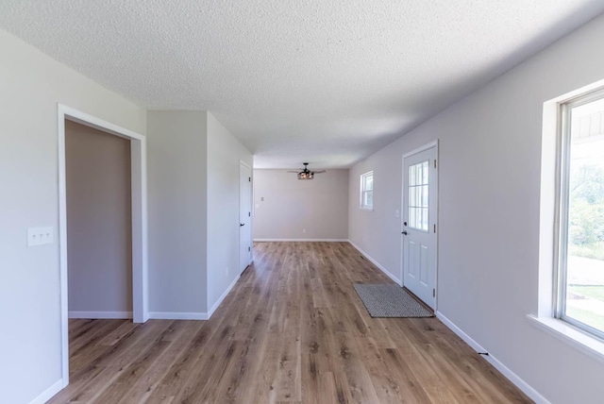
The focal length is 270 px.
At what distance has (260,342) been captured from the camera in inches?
100

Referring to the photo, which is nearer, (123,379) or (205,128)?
(123,379)

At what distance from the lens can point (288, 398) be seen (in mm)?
1821

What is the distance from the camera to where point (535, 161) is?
1.81 meters

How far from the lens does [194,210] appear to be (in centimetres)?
303

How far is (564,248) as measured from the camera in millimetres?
1750

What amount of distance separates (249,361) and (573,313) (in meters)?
2.33

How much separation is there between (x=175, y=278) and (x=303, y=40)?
2764mm

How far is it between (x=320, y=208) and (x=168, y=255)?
5.96m

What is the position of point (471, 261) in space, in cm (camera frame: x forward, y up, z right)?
(247, -56, 157)

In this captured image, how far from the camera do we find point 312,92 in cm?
245

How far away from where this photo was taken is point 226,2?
1338mm

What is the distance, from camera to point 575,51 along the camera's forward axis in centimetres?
154

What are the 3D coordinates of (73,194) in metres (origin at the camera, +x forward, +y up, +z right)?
(3.00, 0.08, -2.58)

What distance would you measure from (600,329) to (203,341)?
2935 millimetres

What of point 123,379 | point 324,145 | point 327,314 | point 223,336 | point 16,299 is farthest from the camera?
point 324,145

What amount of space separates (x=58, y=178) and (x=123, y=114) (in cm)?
99

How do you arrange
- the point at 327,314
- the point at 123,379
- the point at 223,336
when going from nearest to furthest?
1. the point at 123,379
2. the point at 223,336
3. the point at 327,314

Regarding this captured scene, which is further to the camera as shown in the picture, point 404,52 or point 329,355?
point 329,355

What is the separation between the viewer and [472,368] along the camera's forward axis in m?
2.14

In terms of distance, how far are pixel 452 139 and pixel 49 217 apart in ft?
11.7

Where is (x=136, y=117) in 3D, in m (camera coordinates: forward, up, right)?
(2.85, 0.90, -1.77)

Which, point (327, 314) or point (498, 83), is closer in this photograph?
point (498, 83)
